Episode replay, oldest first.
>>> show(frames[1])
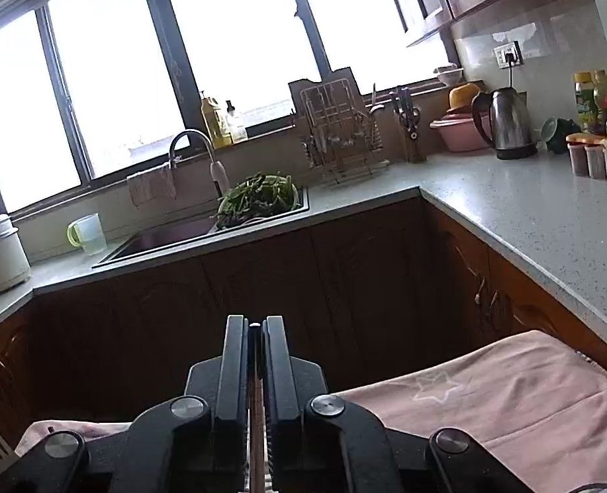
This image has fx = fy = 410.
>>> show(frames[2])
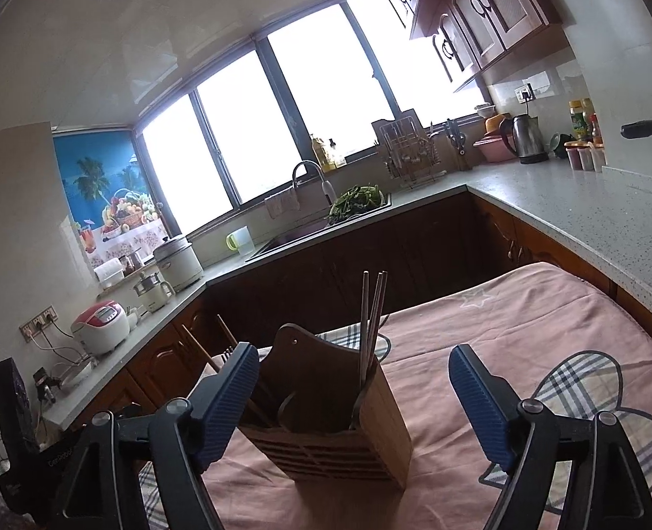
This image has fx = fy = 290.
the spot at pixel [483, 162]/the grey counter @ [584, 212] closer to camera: The grey counter @ [584, 212].
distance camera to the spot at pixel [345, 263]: 1.37m.
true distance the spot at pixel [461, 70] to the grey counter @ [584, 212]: 1.16m.
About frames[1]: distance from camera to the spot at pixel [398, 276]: 1.28m.
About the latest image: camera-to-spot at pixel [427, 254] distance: 1.27m.
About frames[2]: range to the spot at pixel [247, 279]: 1.50m.
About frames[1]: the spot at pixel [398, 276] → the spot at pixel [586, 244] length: 0.76m.
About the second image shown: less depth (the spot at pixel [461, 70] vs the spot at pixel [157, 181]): The spot at pixel [461, 70].
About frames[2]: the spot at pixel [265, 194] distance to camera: 2.07m.
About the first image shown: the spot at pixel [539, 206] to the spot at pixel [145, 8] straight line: 1.93m.
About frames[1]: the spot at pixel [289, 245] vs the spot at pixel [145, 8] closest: The spot at pixel [289, 245].
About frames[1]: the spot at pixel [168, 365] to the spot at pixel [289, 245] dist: 0.64m.
